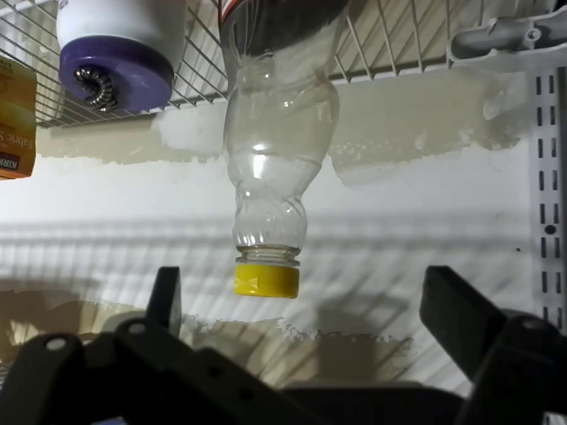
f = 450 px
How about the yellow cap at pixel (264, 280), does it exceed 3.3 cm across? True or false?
False
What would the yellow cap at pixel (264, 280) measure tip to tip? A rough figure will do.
Roughly 3 cm
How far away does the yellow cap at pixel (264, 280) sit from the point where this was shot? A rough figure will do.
Roughly 23 cm
